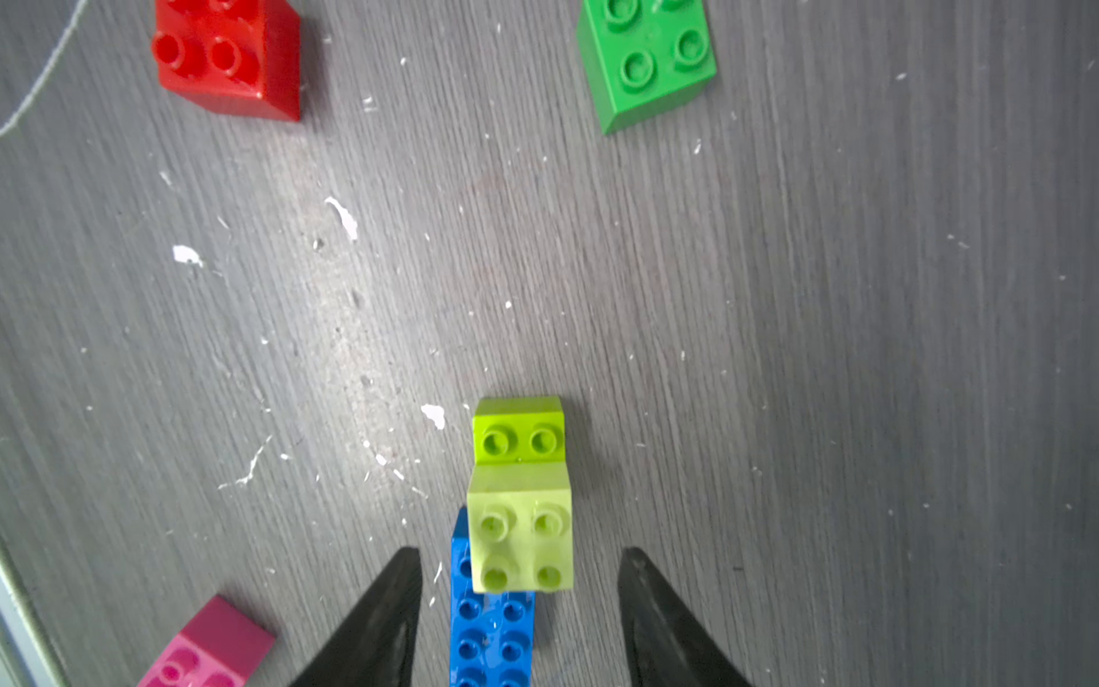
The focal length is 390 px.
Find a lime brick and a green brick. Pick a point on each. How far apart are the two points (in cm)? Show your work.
Lime brick: pixel (517, 425), depth ~ 12.9 cm
Green brick: pixel (521, 494), depth ~ 11.2 cm
Difference in the image plane ~ 1.6 cm
Depth difference = 12.9 - 11.2 = 1.7 cm
Distance = sqrt(difference in the image plane**2 + depth difference**2) = sqrt(1.6**2 + 1.7**2) = 2.3 cm
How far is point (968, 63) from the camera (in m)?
0.129
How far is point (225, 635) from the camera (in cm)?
15.6
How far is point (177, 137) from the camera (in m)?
0.135
